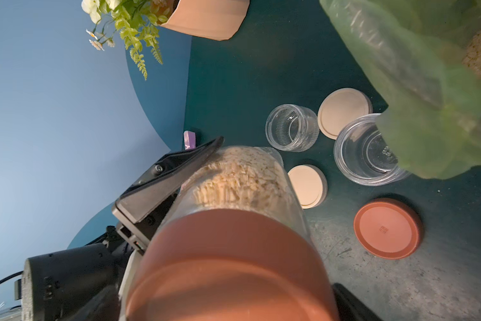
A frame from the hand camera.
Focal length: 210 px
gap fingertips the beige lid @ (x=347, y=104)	15 inches
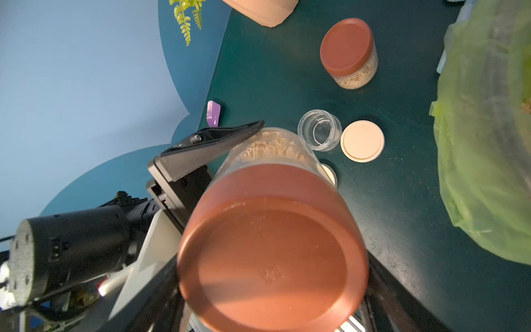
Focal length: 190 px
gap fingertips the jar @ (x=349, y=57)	12 inches
